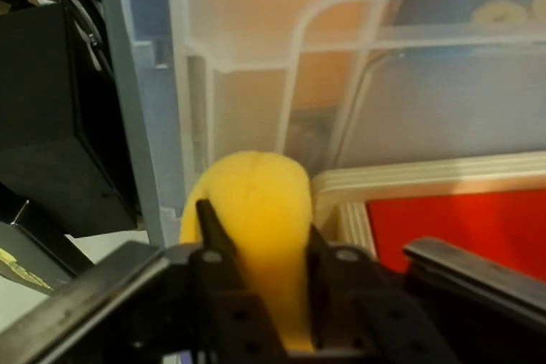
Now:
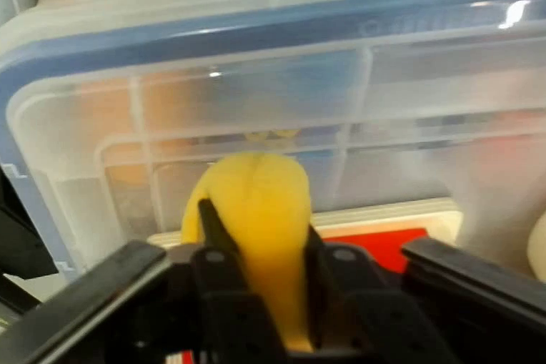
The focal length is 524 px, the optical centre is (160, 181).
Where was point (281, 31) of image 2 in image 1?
out of view
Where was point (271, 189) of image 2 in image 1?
moved
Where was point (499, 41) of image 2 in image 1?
out of view
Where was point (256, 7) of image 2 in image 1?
out of view
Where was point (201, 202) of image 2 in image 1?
on the gripper
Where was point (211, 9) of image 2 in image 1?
out of view
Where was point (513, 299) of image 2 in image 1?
on the gripper
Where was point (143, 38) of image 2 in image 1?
out of view
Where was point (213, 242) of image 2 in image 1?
on the gripper
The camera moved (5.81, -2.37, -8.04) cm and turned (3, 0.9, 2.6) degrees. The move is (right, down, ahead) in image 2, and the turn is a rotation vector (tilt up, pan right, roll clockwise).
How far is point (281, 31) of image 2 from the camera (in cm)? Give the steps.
Same point in image 1: out of view, so can't triangulate
Depth: about 17.9 cm
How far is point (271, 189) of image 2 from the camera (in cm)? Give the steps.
Same point in image 1: it moved, so can't triangulate
Depth: about 14.8 cm
